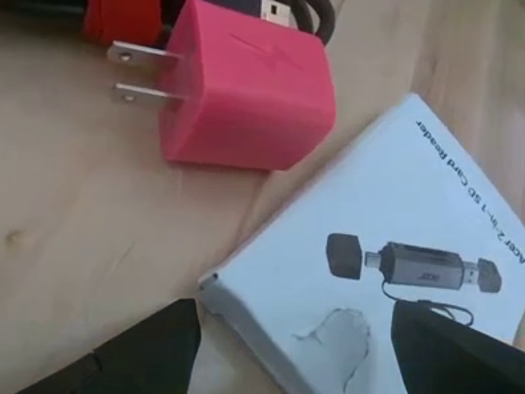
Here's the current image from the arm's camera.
Relative to the gripper's current aim, how far over and up or down is the white box at column 368, row 206? (in millimetres) No need to be exact. -> Right by 22 mm; up by 23 mm
Does reaching the pink plug at column 245, row 87 mean moving the hand left or right? -> Left
How deep is the white box at column 368, row 206 relative to the fingertips, in the gripper's pointing direction? (in millimetres) No need to be exact. -> 21 mm
Tell me whether the pink plug at column 245, row 87 is above or below the gripper axis in the wrist view, and how far. (in millimetres) No need to be exact. -> Up by 54 mm
